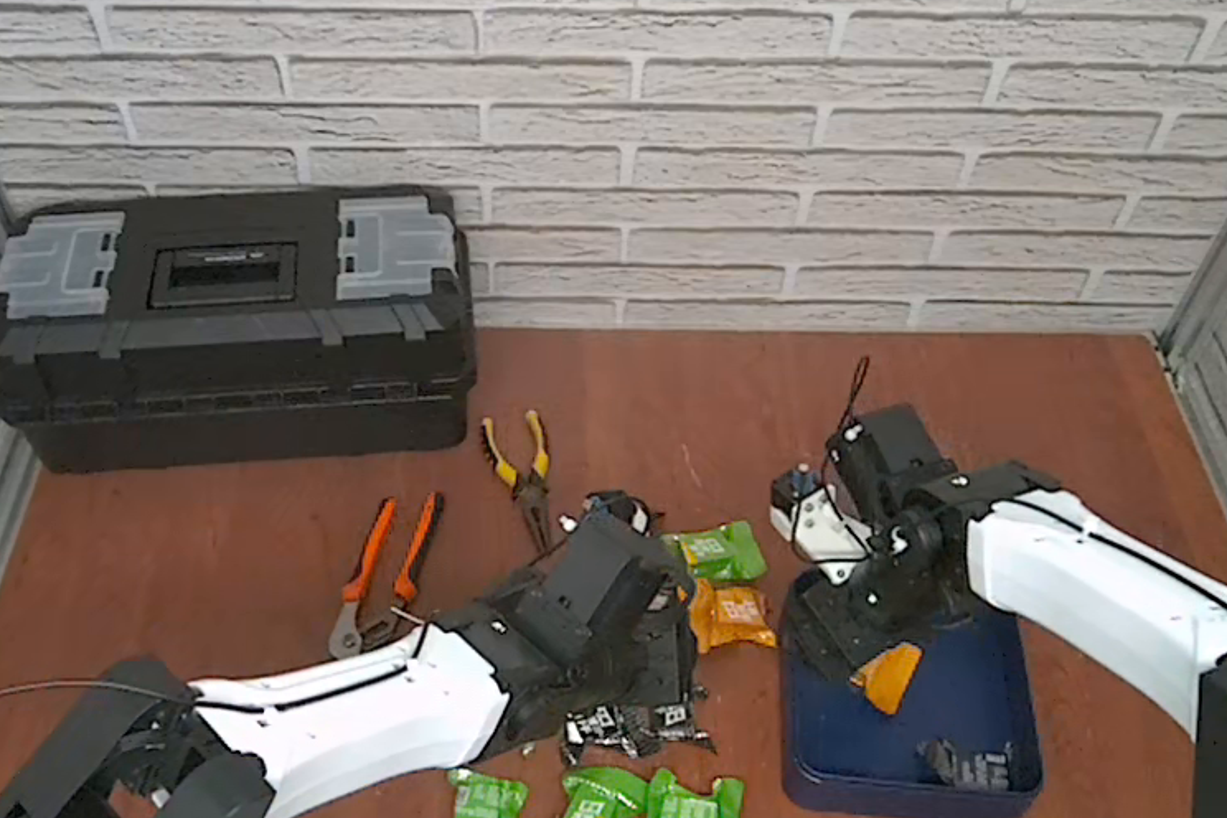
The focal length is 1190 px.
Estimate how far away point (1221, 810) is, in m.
0.51
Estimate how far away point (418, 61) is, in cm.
103.6
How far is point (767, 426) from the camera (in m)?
1.16
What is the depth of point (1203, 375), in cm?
126.0
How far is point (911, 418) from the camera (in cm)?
78.1
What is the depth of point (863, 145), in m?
1.10
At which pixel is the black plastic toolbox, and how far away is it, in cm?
(197, 327), 99.4 cm
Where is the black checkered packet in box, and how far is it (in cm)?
(987, 770), 91.1 cm
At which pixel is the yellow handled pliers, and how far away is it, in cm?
(543, 456), 111.6 cm
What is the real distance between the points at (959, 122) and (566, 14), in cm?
37.2
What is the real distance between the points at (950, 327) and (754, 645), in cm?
46.2
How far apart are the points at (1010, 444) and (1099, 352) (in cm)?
17.7
